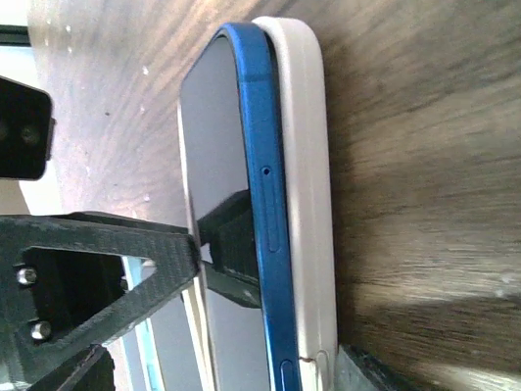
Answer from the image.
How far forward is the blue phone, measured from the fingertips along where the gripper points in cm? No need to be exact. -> Roughly 3 cm.
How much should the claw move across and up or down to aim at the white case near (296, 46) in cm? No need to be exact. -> Right by 2 cm / up by 7 cm.
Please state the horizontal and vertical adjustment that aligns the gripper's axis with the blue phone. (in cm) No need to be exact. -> Right by 0 cm / up by 6 cm.
